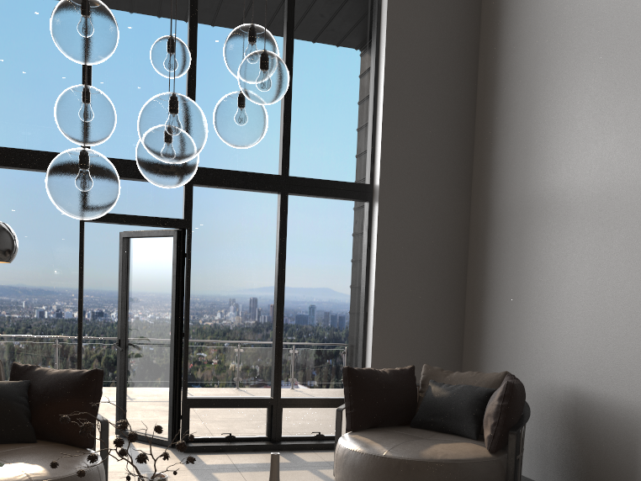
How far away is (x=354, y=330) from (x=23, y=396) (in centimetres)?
331

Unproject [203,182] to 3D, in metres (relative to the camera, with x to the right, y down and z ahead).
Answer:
(-1.02, -0.50, 6.73)

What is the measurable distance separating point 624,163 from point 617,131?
0.25 meters

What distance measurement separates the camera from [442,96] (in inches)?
285

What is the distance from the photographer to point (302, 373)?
694cm

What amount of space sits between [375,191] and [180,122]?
4.59 m

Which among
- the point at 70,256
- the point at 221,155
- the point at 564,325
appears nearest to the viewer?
the point at 564,325

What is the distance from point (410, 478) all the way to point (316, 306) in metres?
2.65

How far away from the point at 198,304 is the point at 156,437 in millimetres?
1297

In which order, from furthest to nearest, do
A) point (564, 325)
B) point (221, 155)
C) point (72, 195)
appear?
1. point (221, 155)
2. point (564, 325)
3. point (72, 195)

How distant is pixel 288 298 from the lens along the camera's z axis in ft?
22.8

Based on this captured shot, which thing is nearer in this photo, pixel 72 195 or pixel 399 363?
pixel 72 195

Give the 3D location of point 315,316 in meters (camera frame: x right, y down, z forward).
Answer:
(-0.05, 0.72, 7.02)

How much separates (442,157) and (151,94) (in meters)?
2.70

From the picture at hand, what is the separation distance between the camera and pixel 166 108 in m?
2.60

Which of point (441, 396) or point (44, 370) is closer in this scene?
point (44, 370)

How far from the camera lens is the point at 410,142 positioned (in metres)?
7.11

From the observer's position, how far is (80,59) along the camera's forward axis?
289 centimetres

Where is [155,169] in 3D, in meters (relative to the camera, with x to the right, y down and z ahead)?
(-0.62, -0.26, 2.89)

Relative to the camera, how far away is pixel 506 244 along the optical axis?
650cm

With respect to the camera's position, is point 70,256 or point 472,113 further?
point 472,113

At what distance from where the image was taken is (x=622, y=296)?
4928 millimetres

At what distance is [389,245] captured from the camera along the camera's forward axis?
6.99 metres
